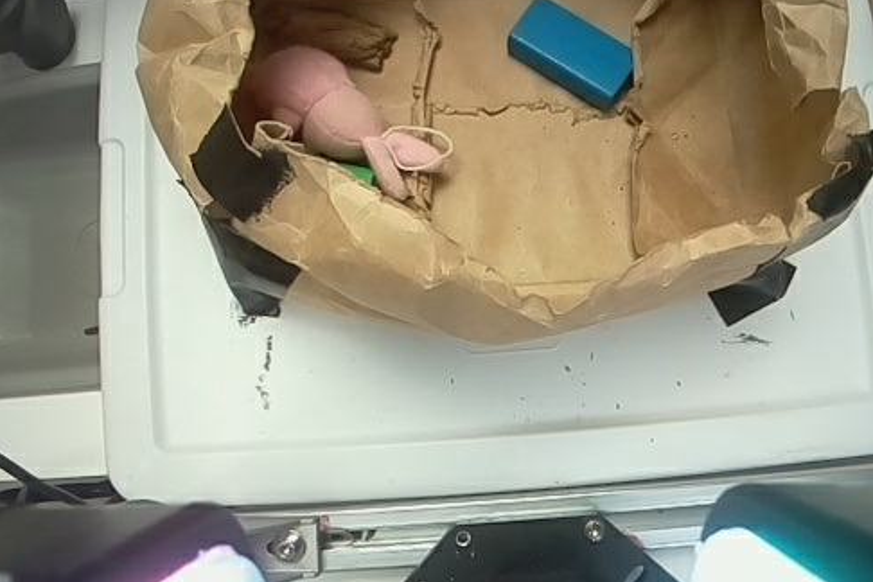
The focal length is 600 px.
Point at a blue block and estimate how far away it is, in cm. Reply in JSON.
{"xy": [573, 49], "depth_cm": 28.6}
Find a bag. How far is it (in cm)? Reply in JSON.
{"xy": [451, 261], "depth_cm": 16.9}
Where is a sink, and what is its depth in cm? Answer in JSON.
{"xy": [0, 252], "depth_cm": 38.3}
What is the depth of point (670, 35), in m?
0.288
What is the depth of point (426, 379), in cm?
28.9
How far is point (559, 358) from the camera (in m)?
0.289
